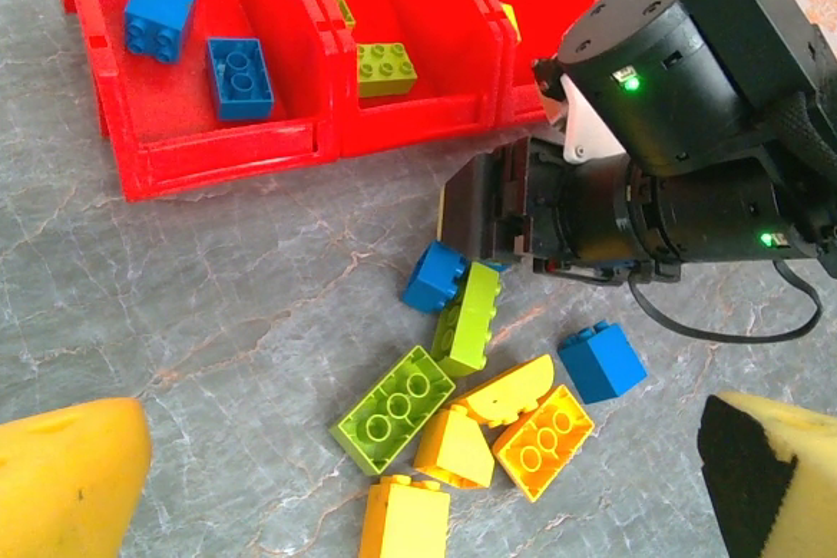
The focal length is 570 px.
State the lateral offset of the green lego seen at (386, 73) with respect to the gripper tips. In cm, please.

2.5 centimetres to the left.

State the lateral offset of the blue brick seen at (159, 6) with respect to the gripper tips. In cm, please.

15.4 centimetres to the left.

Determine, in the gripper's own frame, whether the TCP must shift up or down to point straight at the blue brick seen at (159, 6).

Up.

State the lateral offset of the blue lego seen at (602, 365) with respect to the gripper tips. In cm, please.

11.3 centimetres to the right.

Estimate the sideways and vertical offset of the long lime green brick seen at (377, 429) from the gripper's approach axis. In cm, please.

2.2 centimetres to the left, 15.4 centimetres down.

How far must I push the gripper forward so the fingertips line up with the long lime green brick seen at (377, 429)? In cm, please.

14.4 centimetres.

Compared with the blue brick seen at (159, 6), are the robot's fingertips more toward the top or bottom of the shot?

Bottom.

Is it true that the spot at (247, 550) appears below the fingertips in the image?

Yes.

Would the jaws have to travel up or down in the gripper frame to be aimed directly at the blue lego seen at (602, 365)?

Down.

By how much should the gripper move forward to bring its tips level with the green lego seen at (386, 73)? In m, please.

0.324 metres.

